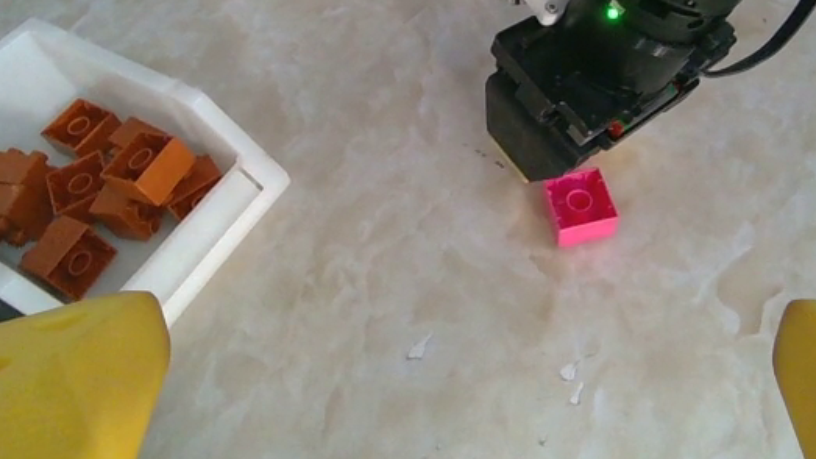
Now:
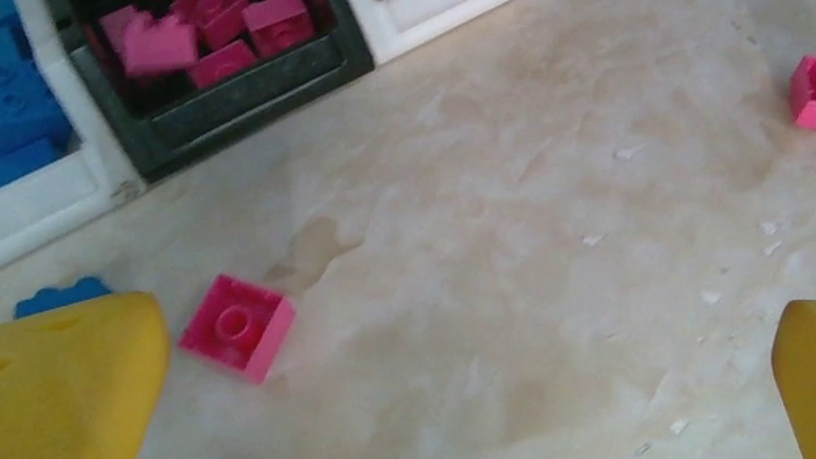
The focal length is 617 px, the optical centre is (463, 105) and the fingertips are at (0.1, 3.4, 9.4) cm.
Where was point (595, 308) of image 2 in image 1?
out of view
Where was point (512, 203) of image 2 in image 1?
out of view
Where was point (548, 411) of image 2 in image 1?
out of view
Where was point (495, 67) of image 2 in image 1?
[262, 304]
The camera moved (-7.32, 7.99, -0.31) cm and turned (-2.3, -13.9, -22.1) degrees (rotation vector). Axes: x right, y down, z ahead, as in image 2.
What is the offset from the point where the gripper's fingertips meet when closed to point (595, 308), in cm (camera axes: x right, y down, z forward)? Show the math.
In image 1: out of view, so can't triangulate
Estimated depth ≈ 26.1 cm
Right of the camera = (x - centre x) * depth / focal length = (595 - 463) * 26.1 / 617 = 5.6 cm
Down from the camera = (y - centre y) * depth / focal length = (308 - 105) * 26.1 / 617 = 8.6 cm
Offset = (right, down, depth) - fingertips = (5.6, 8.6, 26.1) - (0.1, 3.4, 9.4) = (5.5, 5.2, 16.7) cm
Between the fingers? no
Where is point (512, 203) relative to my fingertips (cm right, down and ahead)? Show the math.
In image 1: out of view, so can't triangulate
Estimated depth ≈ 29.3 cm
Right of the camera = (x - centre x) * depth / focal length = (512 - 463) * 29.3 / 617 = 2.3 cm
Down from the camera = (y - centre y) * depth / focal length = (203 - 105) * 29.3 / 617 = 4.7 cm
Offset = (right, down, depth) - fingertips = (2.3, 4.7, 29.3) - (0.1, 3.4, 9.4) = (2.2, 1.3, 19.9) cm
Between the fingers? no
